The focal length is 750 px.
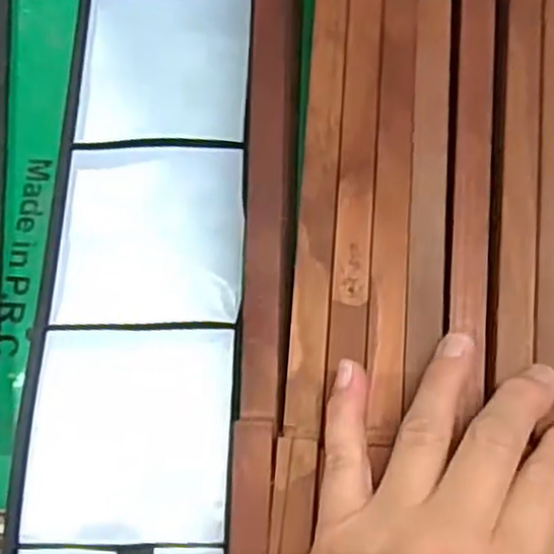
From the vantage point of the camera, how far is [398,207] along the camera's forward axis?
1.050 feet

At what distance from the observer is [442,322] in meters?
0.307

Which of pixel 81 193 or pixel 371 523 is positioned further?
pixel 81 193

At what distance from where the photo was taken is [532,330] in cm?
30.2

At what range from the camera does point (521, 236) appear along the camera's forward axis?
0.311 metres

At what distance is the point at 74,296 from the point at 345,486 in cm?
17.7

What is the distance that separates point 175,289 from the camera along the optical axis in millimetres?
370

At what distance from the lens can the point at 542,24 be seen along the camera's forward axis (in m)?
0.332

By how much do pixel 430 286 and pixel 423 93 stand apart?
0.088 metres

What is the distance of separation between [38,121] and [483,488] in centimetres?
29.9

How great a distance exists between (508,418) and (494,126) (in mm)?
133

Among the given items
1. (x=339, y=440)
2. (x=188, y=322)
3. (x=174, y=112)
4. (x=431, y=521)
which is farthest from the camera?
(x=174, y=112)

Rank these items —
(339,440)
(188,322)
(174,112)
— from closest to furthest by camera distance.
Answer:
(339,440), (188,322), (174,112)

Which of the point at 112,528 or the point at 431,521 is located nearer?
the point at 431,521

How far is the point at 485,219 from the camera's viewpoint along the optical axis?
314 mm

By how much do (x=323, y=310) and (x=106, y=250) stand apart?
12.8 cm

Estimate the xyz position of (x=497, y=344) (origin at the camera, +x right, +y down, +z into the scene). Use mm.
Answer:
(90, 28, 301)

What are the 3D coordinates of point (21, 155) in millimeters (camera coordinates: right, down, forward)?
(-132, -63, 410)

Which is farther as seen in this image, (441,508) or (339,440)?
(339,440)

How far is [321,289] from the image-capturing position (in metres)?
0.314

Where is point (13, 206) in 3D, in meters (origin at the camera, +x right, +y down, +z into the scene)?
(-0.132, -0.036, 0.398)

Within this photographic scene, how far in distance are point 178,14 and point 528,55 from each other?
19.8 cm

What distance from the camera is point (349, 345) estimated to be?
30.7cm
